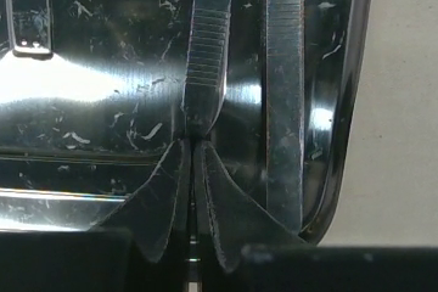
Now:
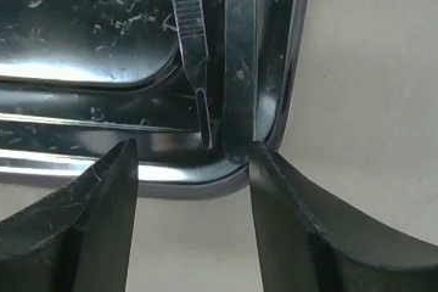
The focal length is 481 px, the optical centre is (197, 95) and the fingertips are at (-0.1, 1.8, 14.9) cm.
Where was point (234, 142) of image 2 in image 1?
[280, 216]
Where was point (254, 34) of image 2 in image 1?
[300, 97]
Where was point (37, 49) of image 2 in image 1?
[48, 118]
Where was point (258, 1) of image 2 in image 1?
[304, 59]
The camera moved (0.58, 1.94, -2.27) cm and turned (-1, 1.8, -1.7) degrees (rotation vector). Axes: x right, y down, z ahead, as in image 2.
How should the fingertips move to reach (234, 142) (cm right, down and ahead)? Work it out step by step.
In image 1: (280, 216)
Lens distortion: small
Corrected for the turn = (280, 216) rotated by (1, -1.8, 1.7) degrees = (261, 209)
Disparity in y = 209 - 142 = 67 px
Pixels from centre = 209 - 95 = 114 px
Depth = (focal length * move down - pixels from centre * move ahead) / disparity = (481 * 1.94 - 114 * (-2.27)) / 67 = (933.14 - (-258.78)) / 67 = 1191.92 / 67 = 17.8 cm
Right of the camera = (x - centre x) * depth / focal length = (234 - 197) * 17.8 / 481 = 1.4 cm
Down from the camera = (y - centre y) * depth / focal length = (142 - 95) * 17.8 / 481 = 1.7 cm
From the fingertips = (right, down, depth) - fingertips = (1.4, 1.7, 17.8) - (-0.1, 1.8, 14.9) = (1.5, -0.1, 2.9) cm
Between the fingers? no
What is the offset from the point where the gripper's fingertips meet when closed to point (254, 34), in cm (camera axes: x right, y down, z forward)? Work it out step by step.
In image 1: (300, 97)
Lens distortion: small
Corrected for the turn = (300, 97) rotated by (1, -1.8, 1.7) degrees = (284, 91)
Disparity in y = 91 - 34 = 57 px
Pixels from centre = 91 - 95 = -4 px
Depth = (focal length * move down - pixels from centre * move ahead) / disparity = (481 * 1.94 - (-4) * (-2.27)) / 57 = (933.14 - 9.08) / 57 = 924.06 / 57 = 16.2 cm
Right of the camera = (x - centre x) * depth / focal length = (254 - 197) * 16.2 / 481 = 1.9 cm
Down from the camera = (y - centre y) * depth / focal length = (34 - 95) * 16.2 / 481 = -2.1 cm
From the fingertips = (right, down, depth) - fingertips = (1.9, -2.1, 16.2) - (-0.1, 1.8, 14.9) = (2.0, -3.9, 1.3) cm
Between the fingers? no
